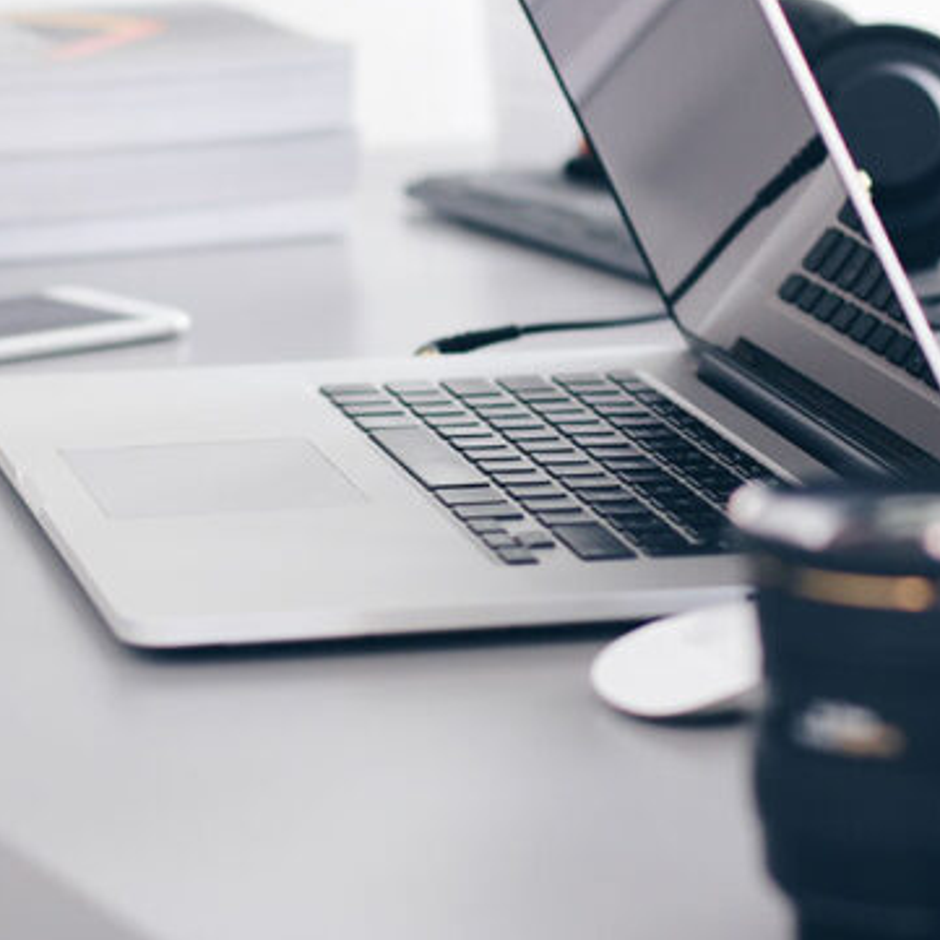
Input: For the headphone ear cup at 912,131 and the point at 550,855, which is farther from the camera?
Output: the headphone ear cup at 912,131
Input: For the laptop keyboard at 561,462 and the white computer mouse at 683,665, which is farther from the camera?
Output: the laptop keyboard
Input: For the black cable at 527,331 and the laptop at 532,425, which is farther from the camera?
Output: the black cable
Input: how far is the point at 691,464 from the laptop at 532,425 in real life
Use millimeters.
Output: 65 mm
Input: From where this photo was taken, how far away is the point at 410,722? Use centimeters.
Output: 92.9 cm
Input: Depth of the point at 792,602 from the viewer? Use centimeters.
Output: 77.6 cm
